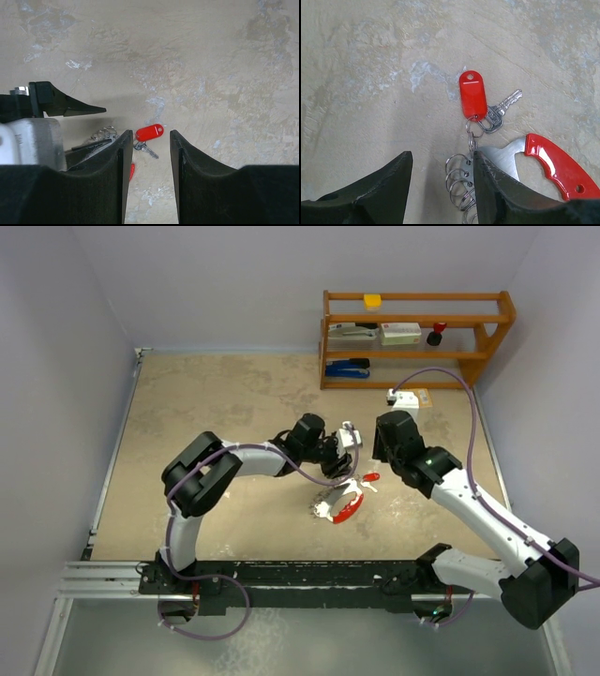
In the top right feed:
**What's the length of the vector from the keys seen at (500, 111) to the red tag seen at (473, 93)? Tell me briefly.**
2.9 cm or so.

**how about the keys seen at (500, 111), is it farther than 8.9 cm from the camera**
Yes.

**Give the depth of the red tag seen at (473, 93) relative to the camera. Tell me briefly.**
Looks like 19.9 cm.

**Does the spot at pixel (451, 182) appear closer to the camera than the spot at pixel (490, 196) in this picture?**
No.

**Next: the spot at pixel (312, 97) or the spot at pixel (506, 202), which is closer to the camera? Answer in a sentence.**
The spot at pixel (506, 202) is in front.

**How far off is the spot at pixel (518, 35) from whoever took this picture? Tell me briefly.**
22.3 cm.

